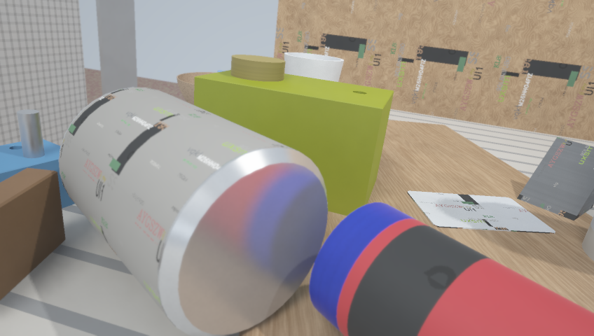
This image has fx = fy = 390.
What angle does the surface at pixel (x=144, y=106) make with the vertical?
73°
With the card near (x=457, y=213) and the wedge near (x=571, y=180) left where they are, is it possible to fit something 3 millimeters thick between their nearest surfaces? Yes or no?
Yes
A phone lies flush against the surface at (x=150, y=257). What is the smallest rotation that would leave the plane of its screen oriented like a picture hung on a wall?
10°
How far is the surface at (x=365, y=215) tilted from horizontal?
17°
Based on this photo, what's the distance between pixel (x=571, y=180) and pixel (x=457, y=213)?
106 millimeters
